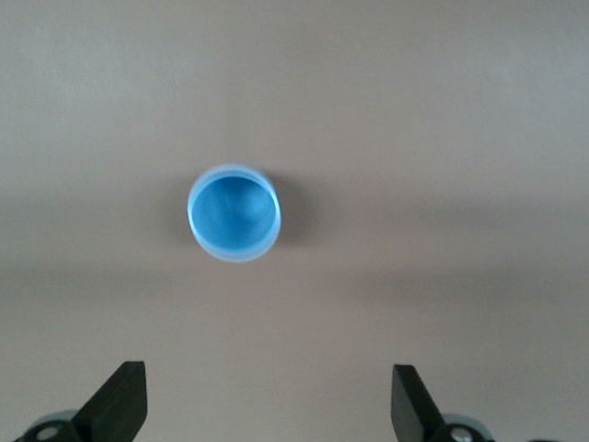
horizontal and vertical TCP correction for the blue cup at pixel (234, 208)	2.3 in left, 1.5 in up
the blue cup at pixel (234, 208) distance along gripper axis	12.1 in
